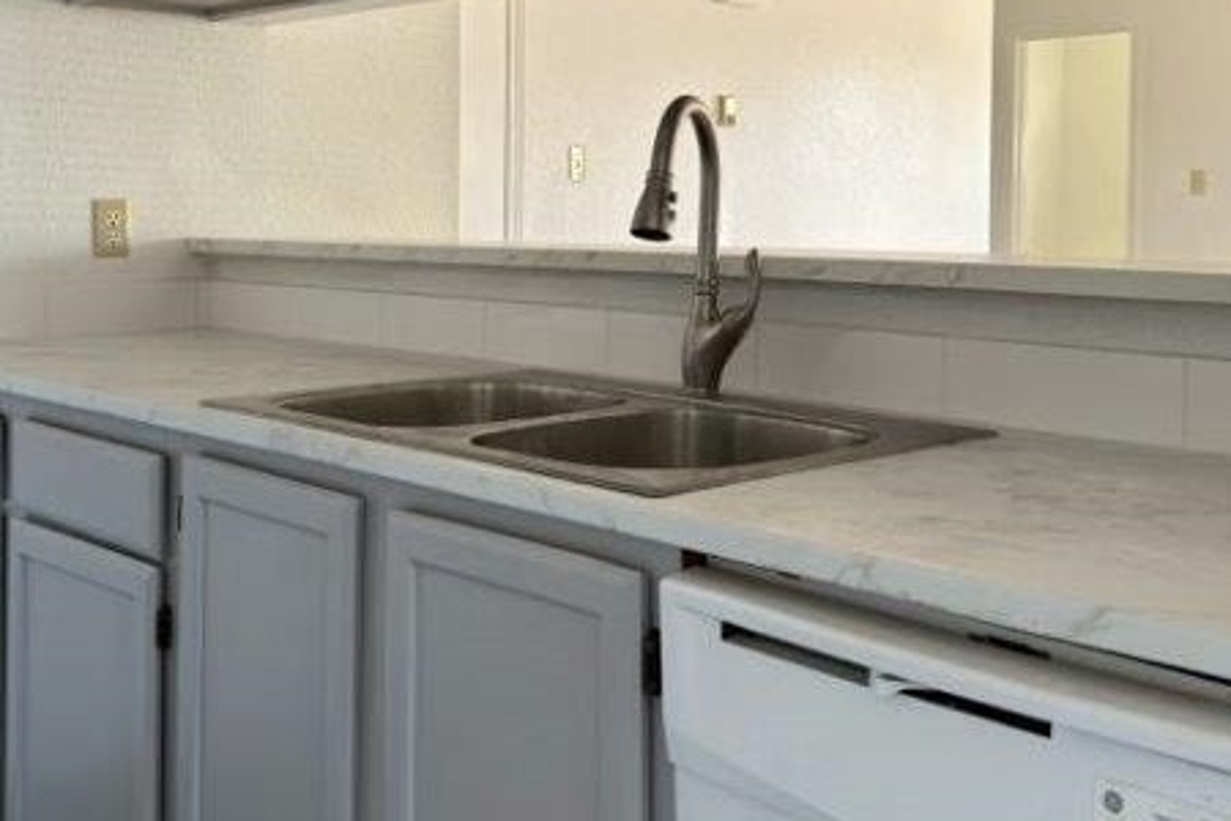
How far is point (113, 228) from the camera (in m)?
2.832
